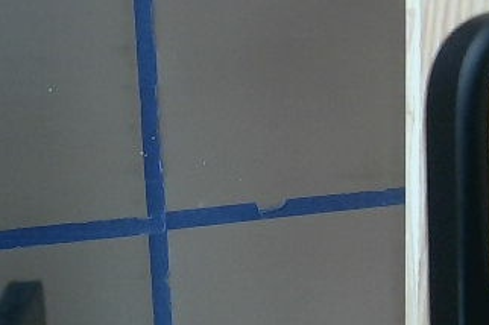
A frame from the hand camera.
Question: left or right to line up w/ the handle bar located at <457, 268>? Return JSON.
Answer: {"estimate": "right"}

